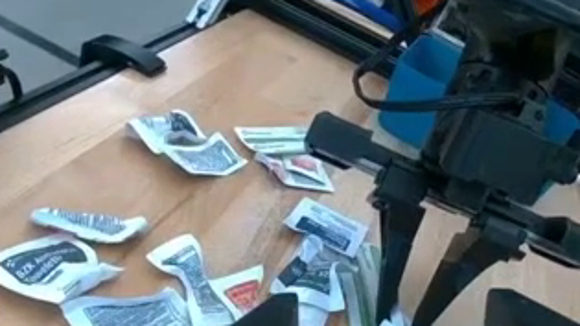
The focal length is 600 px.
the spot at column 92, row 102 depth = 43.2 cm
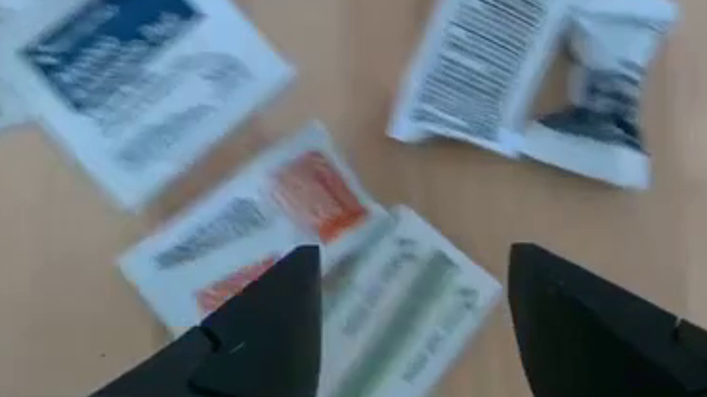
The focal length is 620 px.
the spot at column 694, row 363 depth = 6.5 cm
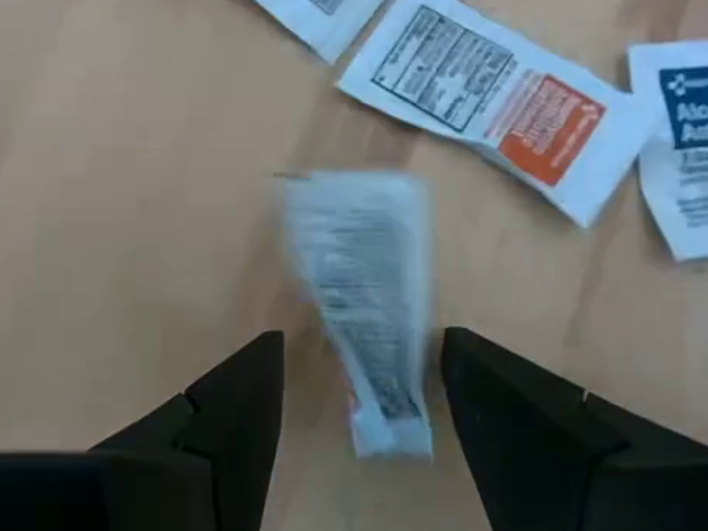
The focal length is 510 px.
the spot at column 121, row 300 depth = 11.1 cm
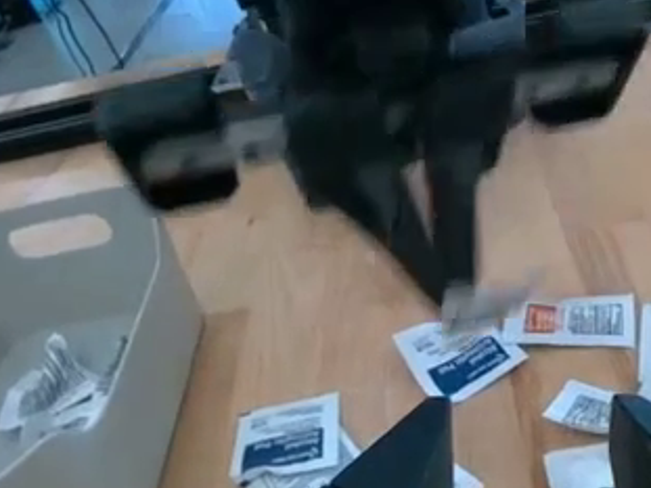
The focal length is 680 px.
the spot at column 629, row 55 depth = 23.8 cm
